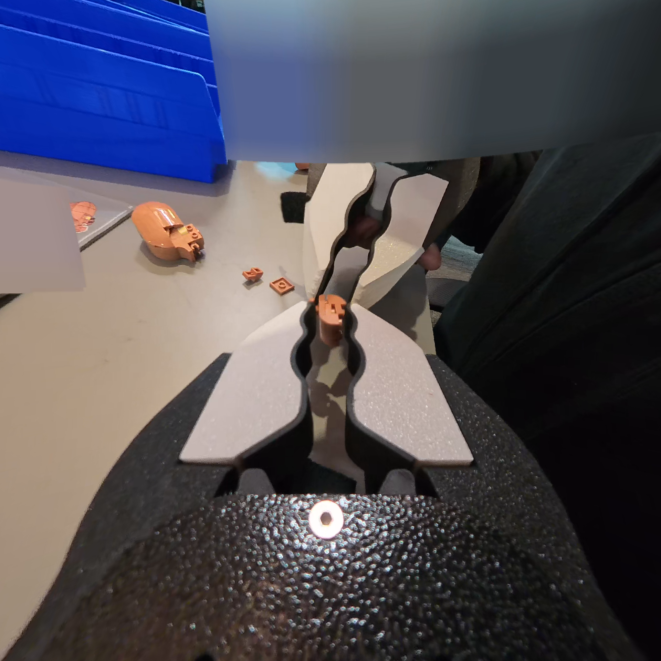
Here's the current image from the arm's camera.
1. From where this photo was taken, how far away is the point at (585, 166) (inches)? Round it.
It's about 6 in away.
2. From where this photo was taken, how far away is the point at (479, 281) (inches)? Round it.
It's about 9 in away.
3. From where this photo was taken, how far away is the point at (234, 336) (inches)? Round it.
It's about 8 in away.
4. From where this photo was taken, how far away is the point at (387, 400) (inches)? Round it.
It's about 3 in away.
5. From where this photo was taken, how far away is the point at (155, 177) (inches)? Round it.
It's about 12 in away.
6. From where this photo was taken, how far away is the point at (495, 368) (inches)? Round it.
It's about 8 in away.
